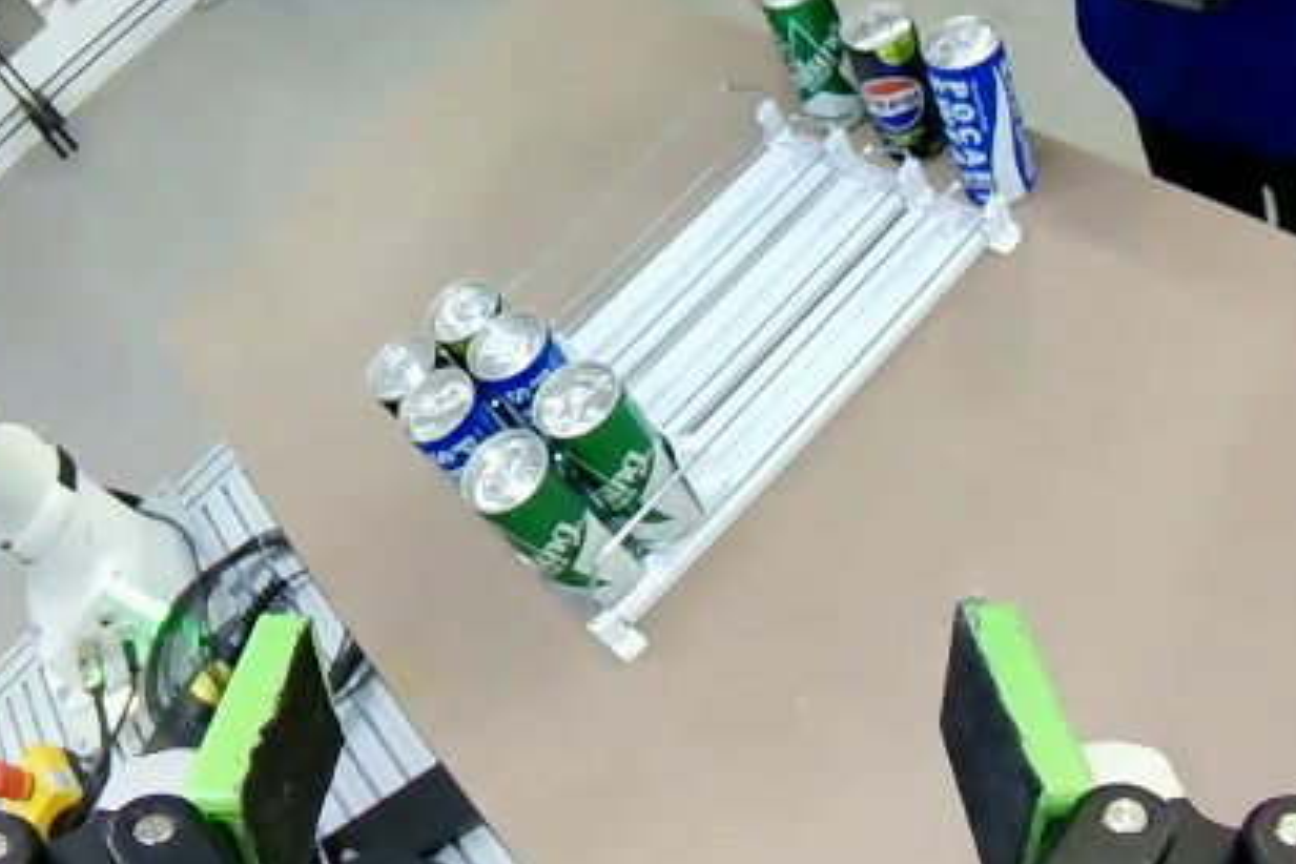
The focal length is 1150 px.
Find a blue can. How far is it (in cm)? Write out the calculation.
Location: (449, 417)
Opposite edges: (420, 448), (478, 390)
Size in the image = √((478 - 420)² + (448 - 390)²) = 82 px
Actual size ≈ 4.8 cm
Depth = focal length × actual size / size in the image = 1150 × 4.8 / 82 = 67.3 cm
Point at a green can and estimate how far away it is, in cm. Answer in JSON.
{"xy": [799, 4], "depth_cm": 80.1}
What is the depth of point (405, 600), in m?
0.755
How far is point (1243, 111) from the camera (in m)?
0.932
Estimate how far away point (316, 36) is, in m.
3.484
